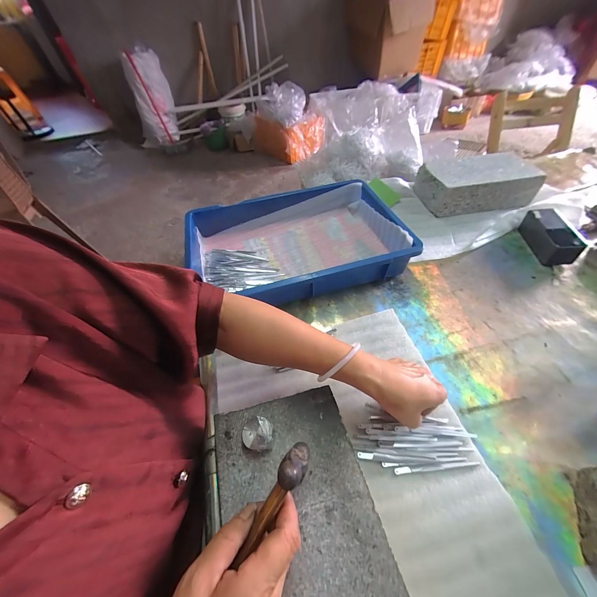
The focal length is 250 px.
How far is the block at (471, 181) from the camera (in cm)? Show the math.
Endpoints: (413, 191), (545, 176)
Actual size ≈ 34.0 cm
Size in pixels = √((545 − 413)² + (191 − 176)²) = 133 px
Distance from the camera = focal length × actual size / size in pixels = 250 × 34.0 / 133 = 63.9 cm
